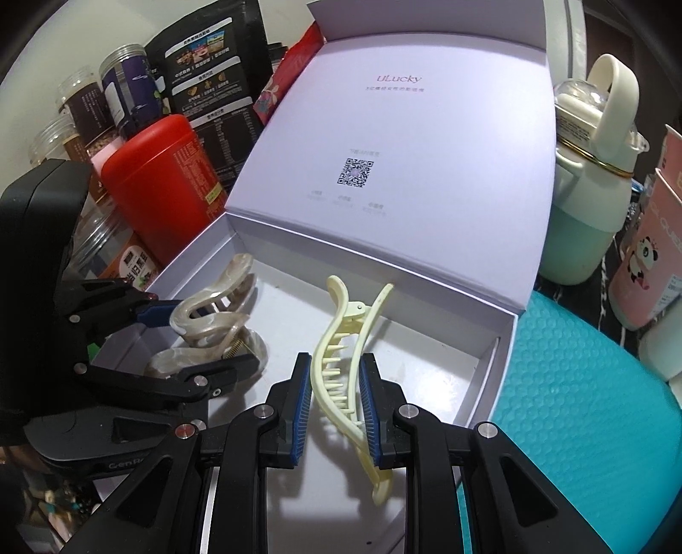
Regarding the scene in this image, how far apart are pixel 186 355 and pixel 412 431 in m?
0.13

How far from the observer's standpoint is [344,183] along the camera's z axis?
147 mm

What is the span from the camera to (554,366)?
0.400 feet

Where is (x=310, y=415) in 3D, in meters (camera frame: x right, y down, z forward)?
(-0.015, 0.075, 0.145)

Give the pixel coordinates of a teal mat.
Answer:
(575, 384)

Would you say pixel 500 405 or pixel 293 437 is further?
pixel 500 405

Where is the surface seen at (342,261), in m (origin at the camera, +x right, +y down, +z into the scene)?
(0.004, -0.018, 0.154)

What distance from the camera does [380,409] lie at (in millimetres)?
79

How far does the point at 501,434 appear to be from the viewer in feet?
0.19

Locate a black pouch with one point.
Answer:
(205, 64)

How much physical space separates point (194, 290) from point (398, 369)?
0.17 m

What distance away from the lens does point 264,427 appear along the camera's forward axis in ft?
0.23

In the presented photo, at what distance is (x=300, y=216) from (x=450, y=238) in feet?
0.30

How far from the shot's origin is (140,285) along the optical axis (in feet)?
0.66

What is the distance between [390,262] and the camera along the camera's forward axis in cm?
13.2

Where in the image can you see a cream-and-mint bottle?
[593, 171]

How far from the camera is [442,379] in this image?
0.14 metres

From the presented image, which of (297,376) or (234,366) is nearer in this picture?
(297,376)

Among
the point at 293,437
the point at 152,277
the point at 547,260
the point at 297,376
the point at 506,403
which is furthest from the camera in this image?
the point at 152,277
